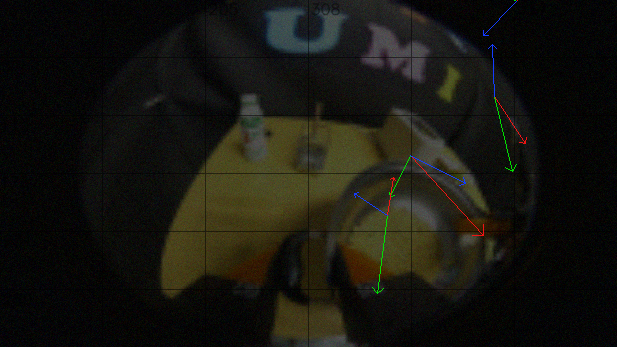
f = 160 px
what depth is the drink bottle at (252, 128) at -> Approx. 32.7 centimetres
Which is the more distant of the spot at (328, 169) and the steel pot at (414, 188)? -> The spot at (328, 169)
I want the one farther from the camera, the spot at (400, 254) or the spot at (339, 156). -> The spot at (339, 156)
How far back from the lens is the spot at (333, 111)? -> Approx. 67.6 centimetres
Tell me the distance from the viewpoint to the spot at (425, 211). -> Approx. 21.2 centimetres
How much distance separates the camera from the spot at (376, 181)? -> Approx. 19.6 centimetres
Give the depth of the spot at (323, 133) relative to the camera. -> Approx. 40.2 centimetres
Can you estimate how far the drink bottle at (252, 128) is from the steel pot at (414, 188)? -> Approx. 35.5 centimetres
